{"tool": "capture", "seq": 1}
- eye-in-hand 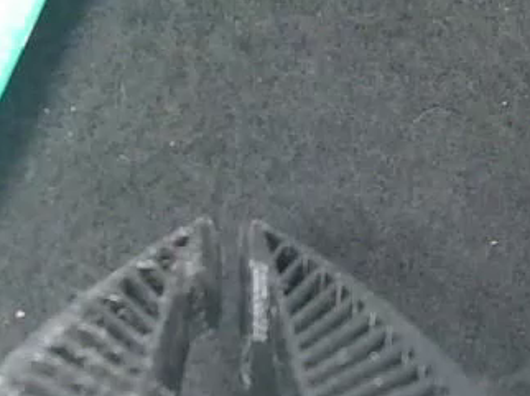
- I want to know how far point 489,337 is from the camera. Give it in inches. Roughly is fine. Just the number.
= 6
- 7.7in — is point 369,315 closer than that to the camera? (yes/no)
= yes
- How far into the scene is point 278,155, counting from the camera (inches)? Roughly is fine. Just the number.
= 6
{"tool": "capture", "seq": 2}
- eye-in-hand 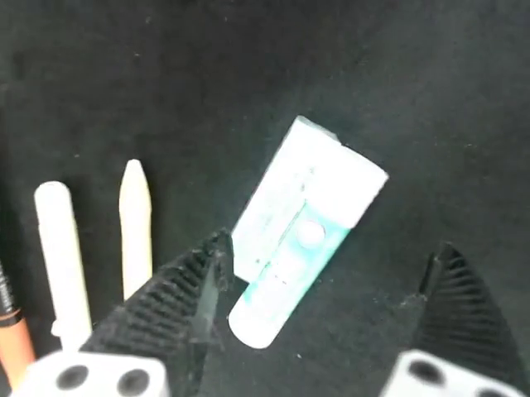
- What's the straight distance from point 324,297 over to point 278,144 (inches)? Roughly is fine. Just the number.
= 3
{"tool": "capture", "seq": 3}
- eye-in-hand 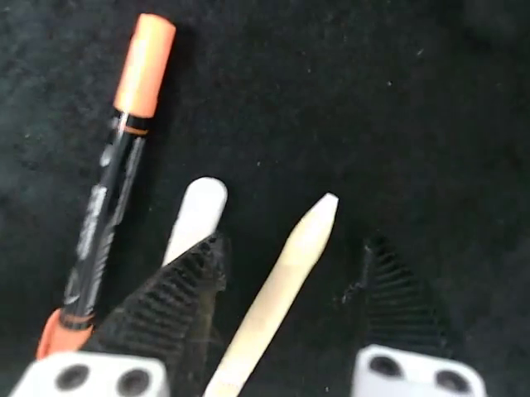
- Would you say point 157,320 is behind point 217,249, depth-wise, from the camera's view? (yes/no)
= no
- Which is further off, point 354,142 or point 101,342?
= point 354,142
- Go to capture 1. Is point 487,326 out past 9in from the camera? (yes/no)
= no
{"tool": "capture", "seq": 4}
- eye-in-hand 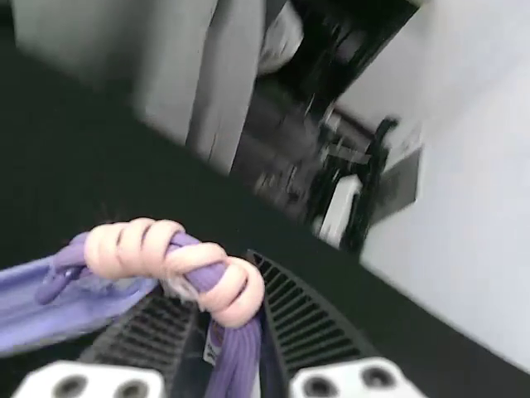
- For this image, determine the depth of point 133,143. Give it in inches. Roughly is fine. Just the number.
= 16
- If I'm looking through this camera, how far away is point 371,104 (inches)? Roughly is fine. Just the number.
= 70
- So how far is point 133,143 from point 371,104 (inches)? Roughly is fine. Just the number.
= 62
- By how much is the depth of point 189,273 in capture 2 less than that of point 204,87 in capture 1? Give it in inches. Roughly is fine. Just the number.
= 2
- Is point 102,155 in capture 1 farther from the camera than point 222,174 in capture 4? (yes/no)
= no
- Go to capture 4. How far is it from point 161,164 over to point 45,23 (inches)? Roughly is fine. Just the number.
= 10
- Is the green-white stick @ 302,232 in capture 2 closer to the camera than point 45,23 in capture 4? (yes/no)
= yes
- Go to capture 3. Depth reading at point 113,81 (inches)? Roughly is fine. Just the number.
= 5
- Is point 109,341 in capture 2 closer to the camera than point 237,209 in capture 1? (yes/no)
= yes
